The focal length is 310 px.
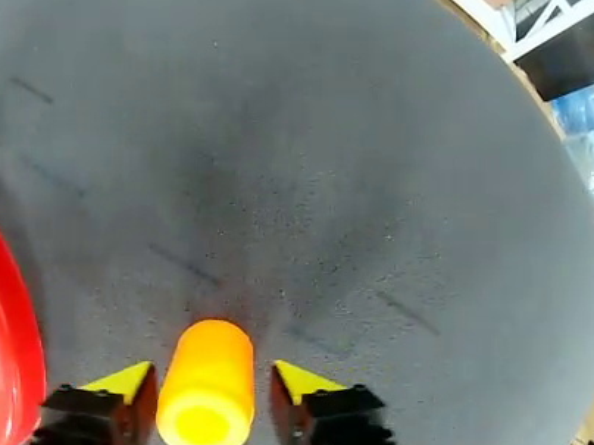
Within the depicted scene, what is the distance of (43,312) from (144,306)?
55 millimetres

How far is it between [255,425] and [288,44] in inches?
7.13

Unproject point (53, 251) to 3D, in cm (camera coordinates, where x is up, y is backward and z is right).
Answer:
(-1.1, -10.8, -10.8)

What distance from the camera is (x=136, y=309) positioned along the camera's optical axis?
11.5 centimetres

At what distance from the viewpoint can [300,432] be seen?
0.230 feet

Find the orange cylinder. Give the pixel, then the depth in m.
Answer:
[208, 388], 0.072 m

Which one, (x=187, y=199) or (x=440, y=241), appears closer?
(x=187, y=199)

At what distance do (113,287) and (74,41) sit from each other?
0.132 metres

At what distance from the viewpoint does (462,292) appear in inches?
5.73

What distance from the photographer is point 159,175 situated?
119mm

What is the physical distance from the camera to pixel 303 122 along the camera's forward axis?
0.432 ft

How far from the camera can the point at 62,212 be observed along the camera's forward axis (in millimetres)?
110

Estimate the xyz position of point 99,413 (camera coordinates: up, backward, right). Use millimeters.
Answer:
(-48, -55, -47)

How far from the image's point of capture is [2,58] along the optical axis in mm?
101

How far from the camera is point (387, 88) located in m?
0.141

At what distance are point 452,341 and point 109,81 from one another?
0.215 meters

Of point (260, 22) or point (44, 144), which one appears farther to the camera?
point (260, 22)
